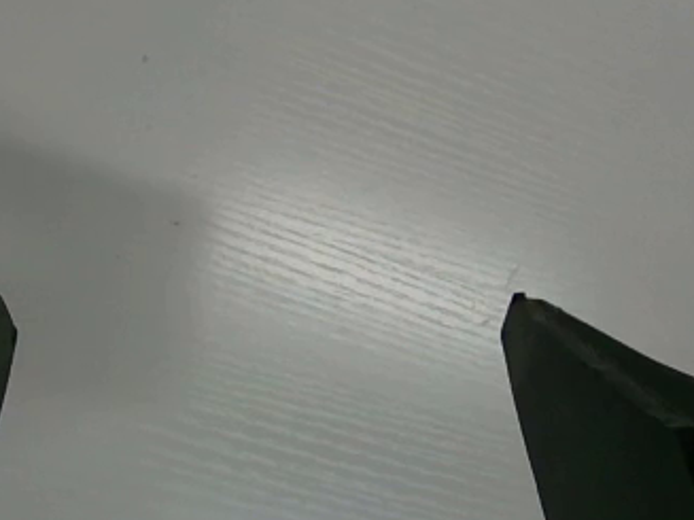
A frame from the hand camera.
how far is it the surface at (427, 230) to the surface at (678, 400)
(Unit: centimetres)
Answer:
19.7
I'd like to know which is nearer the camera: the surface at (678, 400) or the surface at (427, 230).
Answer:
surface at (678, 400)
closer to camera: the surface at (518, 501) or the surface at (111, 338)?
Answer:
surface at (111, 338)
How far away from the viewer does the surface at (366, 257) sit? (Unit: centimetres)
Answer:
28.5
